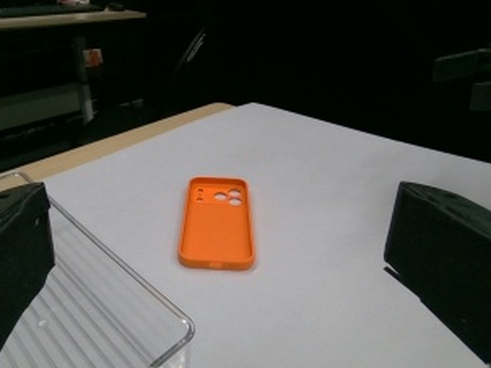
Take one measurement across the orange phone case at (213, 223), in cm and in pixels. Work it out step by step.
Real size: about 7.7 cm
Edge pixels: (182, 223), (251, 223)
Size in the image = 251 - 182 = 69 px
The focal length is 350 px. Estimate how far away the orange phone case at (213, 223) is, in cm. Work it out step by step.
Depth = focal length * real size / size in the image = 350 * 7.7 / 69 = 39.1 cm
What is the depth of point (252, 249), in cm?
34.7
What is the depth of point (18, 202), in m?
0.081
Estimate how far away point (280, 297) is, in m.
0.310
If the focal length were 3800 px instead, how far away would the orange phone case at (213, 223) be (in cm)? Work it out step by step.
Depth = focal length * real size / size in the image = 3800 * 7.7 / 69 = 424.1 cm
